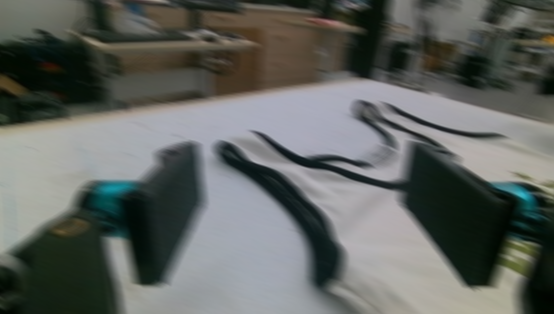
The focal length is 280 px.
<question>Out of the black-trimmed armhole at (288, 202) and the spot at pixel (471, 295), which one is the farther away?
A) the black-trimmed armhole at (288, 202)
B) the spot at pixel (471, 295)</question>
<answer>A</answer>
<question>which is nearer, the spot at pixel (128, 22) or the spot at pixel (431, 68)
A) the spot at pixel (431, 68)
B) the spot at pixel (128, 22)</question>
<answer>B</answer>
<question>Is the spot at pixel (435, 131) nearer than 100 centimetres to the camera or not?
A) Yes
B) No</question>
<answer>A</answer>
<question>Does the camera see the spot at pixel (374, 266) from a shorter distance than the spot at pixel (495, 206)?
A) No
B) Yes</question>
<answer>A</answer>
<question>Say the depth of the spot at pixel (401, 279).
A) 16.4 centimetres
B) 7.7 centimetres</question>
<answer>A</answer>
